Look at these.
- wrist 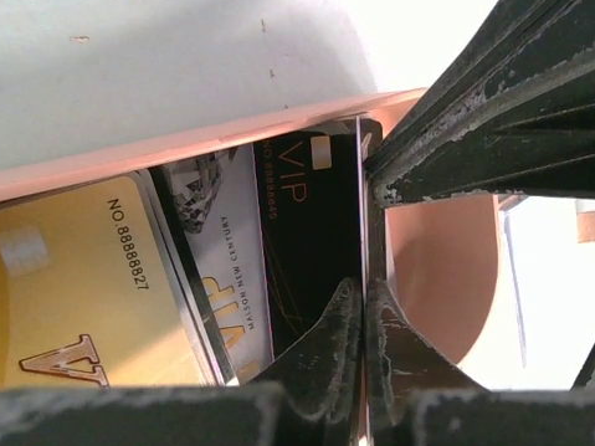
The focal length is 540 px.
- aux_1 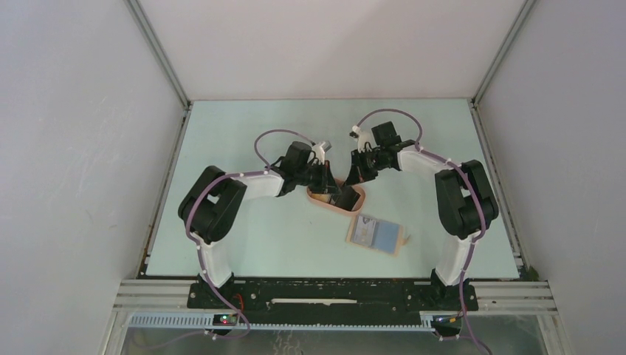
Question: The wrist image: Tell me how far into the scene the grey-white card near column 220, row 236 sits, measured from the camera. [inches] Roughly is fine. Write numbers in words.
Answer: Six inches

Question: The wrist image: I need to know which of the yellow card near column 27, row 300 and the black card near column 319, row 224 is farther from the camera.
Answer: The black card

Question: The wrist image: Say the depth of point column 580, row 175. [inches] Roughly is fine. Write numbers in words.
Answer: Five inches

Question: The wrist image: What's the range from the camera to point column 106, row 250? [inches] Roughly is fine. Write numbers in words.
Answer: Five inches

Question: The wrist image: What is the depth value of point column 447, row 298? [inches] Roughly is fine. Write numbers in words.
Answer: Eight inches

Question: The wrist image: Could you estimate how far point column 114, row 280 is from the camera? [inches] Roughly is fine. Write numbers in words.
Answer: Five inches

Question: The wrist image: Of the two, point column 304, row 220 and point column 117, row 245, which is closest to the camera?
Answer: Point column 117, row 245

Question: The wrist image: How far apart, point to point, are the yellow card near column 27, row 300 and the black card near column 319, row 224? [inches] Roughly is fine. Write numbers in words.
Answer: Three inches

